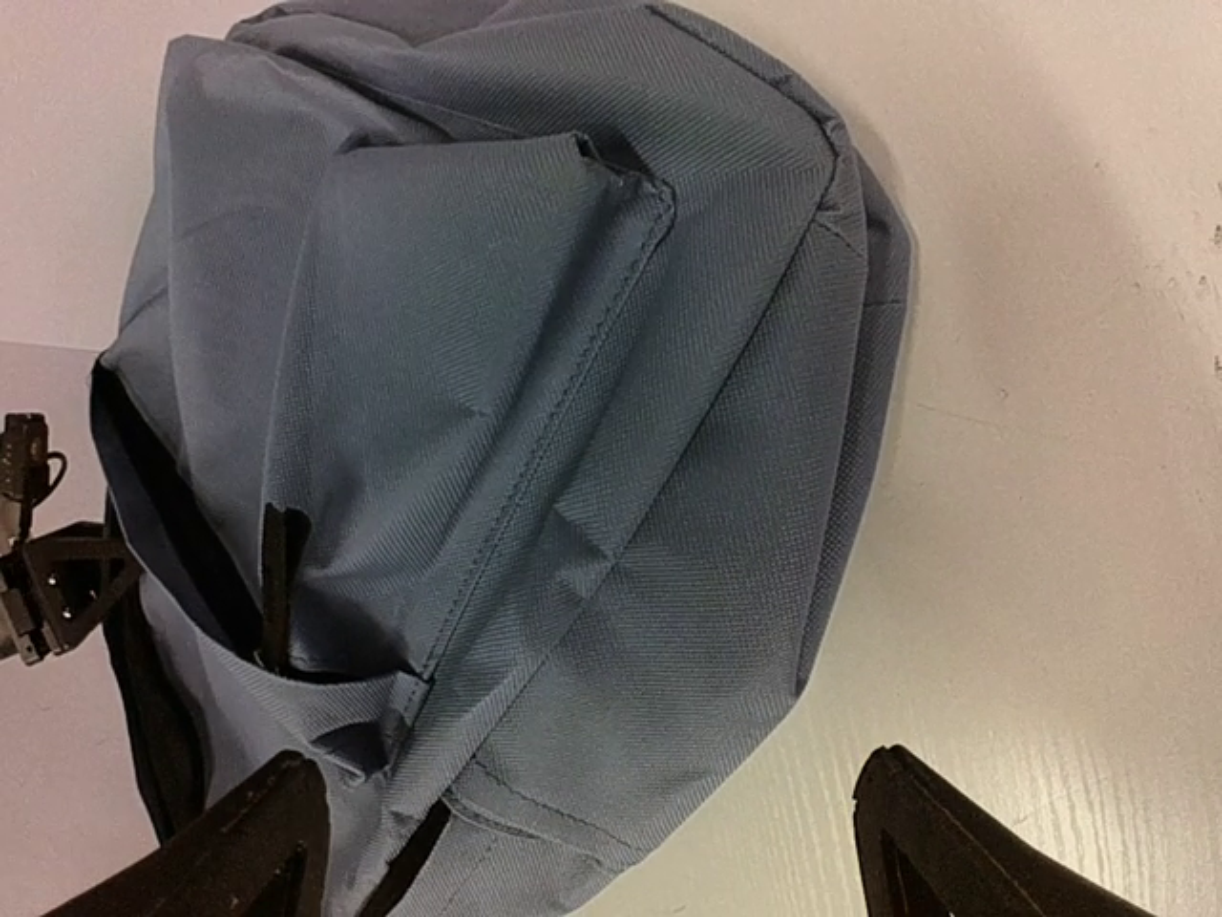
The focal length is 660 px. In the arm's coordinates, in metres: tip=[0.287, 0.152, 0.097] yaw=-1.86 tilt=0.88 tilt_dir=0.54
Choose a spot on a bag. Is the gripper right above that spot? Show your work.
Bag: pixel (493, 377)
Where the gripper would land: (848, 665)
Offset right in the image ≈ -0.053 m
Offset up in the image ≈ 0.076 m
Image right, in the arm's axes = (cos(yaw), sin(yaw)) = (cos(-1.86), sin(-1.86)) = (-0.285, -0.958)
Image up, in the arm's axes = (-sin(yaw), cos(yaw)) = (0.958, -0.285)
Move = offset right · image right + offset up · image up = -0.053 · (-0.285, -0.958) + 0.076 · (0.958, -0.285) = (0.088, 0.029) m
Target = tip + move = (0.287, 0.152) + (0.088, 0.029) = (0.375, 0.181) m
Length of the move = √(0.088² + 0.029²) = 0.093 m
Lined up (within 0.02 m)? 0.093 ≥ 0.02, so no
